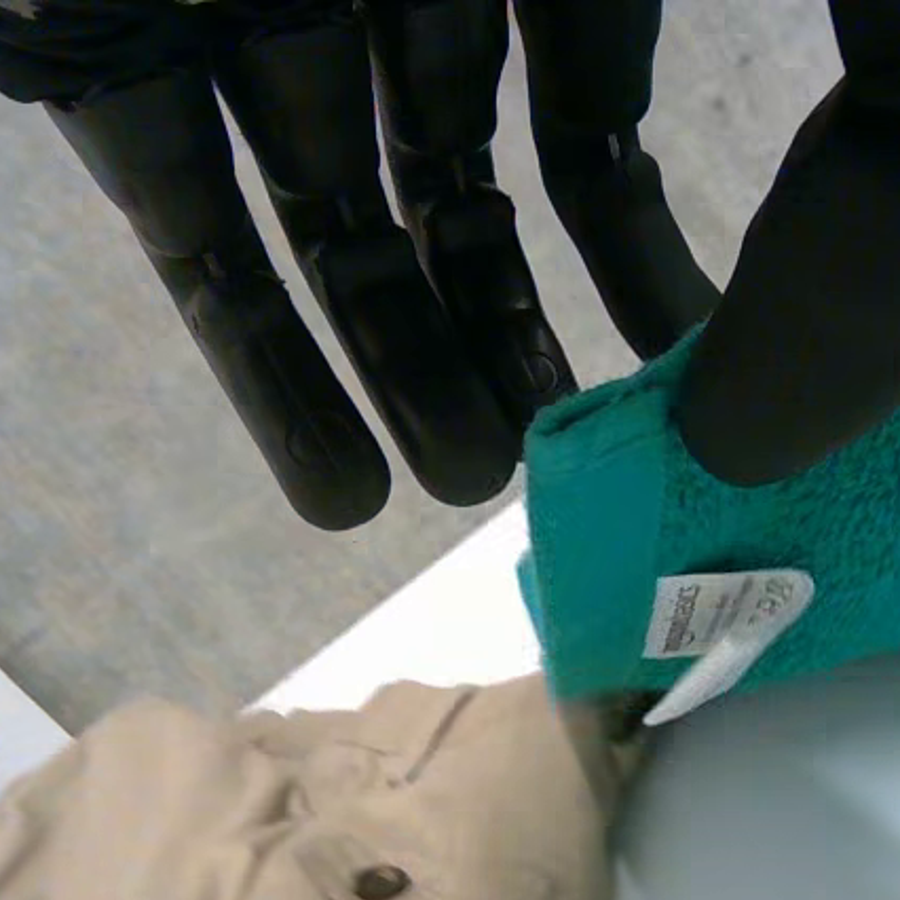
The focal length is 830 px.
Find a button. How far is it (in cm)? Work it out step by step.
Pixel: (379, 886)
Endpoints: (355, 884), (410, 884)
Size in the image = 410 - 355 = 55 px
True size ≈ 1.6 cm
Depth = focal length · true size / size in the image = 830 · 1.6 / 55 = 24.1 cm
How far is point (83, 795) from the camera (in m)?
0.385
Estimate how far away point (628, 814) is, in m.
0.236
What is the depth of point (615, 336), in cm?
64.8
